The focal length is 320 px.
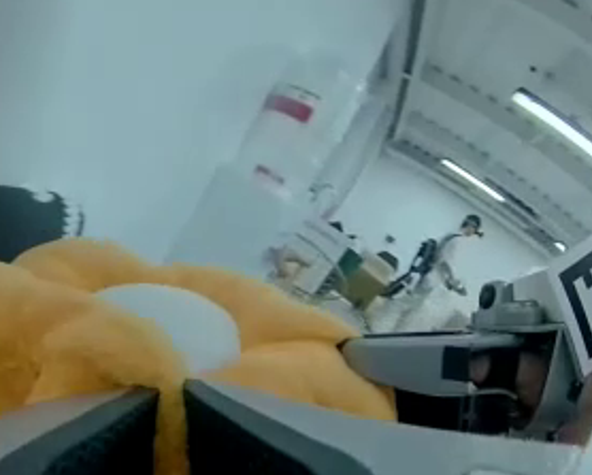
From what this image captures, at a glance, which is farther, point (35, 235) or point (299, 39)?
point (299, 39)

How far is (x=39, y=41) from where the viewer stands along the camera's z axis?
0.327 m

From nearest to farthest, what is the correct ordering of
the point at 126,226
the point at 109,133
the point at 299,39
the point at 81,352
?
the point at 81,352 < the point at 109,133 < the point at 126,226 < the point at 299,39

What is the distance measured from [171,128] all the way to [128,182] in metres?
0.175

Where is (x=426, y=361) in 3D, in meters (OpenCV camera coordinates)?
(0.073, 0.065, 0.178)

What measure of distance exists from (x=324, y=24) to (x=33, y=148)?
1191mm

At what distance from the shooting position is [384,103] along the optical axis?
3927mm

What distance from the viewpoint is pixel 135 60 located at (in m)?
0.519

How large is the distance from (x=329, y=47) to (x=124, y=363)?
1.553 m

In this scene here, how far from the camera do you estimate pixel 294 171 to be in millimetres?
1122

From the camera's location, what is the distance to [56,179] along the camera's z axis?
0.497 m

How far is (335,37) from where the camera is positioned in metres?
1.360

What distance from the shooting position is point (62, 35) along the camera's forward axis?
0.357 m

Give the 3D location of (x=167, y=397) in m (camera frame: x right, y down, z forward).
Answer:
(-0.039, 0.054, 0.096)

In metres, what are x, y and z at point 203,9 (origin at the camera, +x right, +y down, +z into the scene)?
(-0.168, -0.505, 0.602)

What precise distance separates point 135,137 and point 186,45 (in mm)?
240

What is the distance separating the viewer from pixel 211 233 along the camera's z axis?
108.8 cm

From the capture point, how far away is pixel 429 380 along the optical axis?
0.176m

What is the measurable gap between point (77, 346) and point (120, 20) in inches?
23.20

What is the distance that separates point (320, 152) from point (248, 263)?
460 millimetres

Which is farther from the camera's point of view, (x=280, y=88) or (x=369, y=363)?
(x=280, y=88)

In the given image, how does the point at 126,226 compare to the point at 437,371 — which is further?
the point at 126,226

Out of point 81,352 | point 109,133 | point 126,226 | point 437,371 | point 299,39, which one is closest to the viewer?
point 81,352
